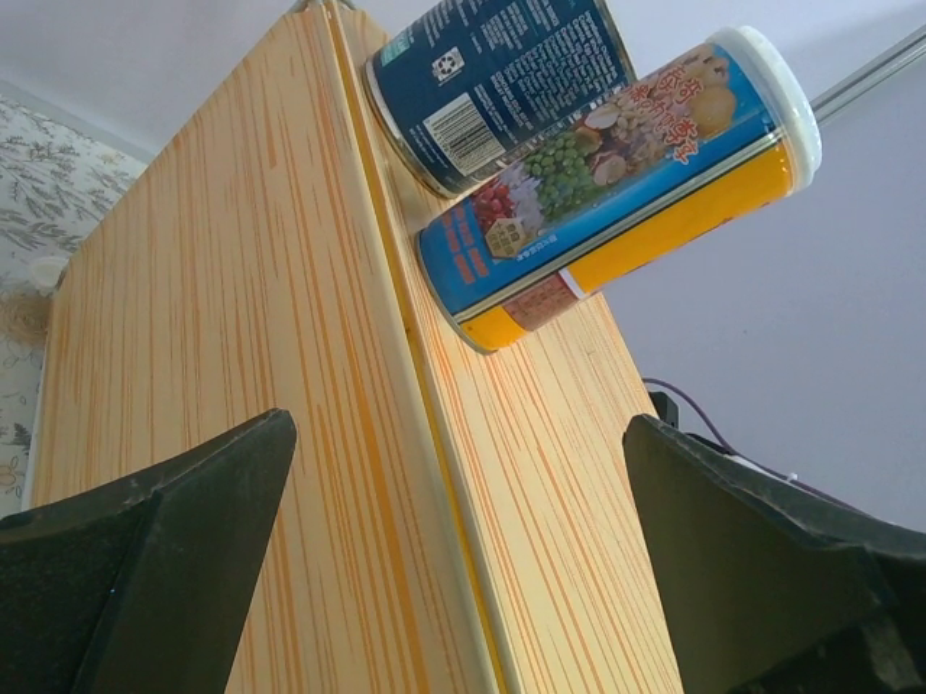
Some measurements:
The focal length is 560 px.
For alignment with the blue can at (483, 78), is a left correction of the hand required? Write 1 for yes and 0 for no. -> 0
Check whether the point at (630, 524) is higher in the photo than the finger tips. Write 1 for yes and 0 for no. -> 0.
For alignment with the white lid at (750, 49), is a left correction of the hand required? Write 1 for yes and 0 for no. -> 0
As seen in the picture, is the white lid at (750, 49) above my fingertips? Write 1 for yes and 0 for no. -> 1.
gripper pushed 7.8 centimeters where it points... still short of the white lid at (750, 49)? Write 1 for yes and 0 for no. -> 1
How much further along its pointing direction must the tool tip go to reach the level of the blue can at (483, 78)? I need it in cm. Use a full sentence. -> Measured along the approach axis, the fingertips are short of the blue can at (483, 78) by 17.2 centimeters.
